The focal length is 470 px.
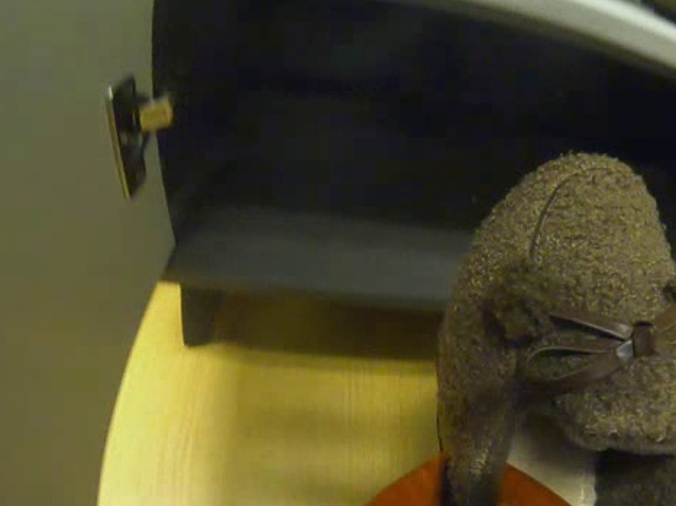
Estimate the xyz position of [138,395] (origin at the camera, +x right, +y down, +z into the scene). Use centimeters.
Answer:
(-16.5, 12.0, 32.8)

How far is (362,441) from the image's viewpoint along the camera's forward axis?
318 mm

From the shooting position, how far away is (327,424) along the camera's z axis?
327mm

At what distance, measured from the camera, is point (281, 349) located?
0.369m

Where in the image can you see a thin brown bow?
(646, 344)

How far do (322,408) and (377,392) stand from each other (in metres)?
0.047

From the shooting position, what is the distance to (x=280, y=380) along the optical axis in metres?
0.349

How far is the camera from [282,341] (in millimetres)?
375

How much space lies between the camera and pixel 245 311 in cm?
39.1

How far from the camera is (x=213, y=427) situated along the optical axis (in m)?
0.317

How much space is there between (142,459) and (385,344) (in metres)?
0.226

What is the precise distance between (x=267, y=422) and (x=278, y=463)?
0.036 metres

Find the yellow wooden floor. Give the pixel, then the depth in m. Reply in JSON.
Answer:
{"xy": [236, 453], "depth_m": 0.304}

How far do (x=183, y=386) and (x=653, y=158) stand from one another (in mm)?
556

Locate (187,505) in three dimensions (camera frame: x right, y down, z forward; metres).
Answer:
(-0.120, 0.193, 0.271)

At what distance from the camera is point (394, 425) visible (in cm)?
32.9
